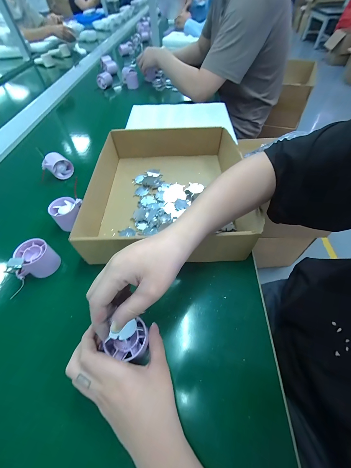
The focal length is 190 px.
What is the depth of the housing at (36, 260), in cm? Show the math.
Endpoints: (12, 258), (60, 258)
Real size ≈ 8.8 cm
Size in the image = 60 - 12 = 48 px
Distance = focal length × real size / size in the image = 190 × 8.8 / 48 = 34.8 cm
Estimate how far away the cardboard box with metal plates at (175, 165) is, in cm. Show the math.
Endpoints: (74, 221), (264, 220)
Real size ≈ 41.4 cm
Size in the image = √((264 - 74)² + (221 - 220)²) = 190 px
Distance = focal length × real size / size in the image = 190 × 41.4 / 190 = 41.4 cm
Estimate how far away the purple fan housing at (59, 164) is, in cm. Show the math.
Endpoints: (44, 157), (72, 174)
Real size ≈ 9.1 cm
Size in the image = √((72 - 44)² + (174 - 157)²) = 33 px
Distance = focal length × real size / size in the image = 190 × 9.1 / 33 = 52.4 cm
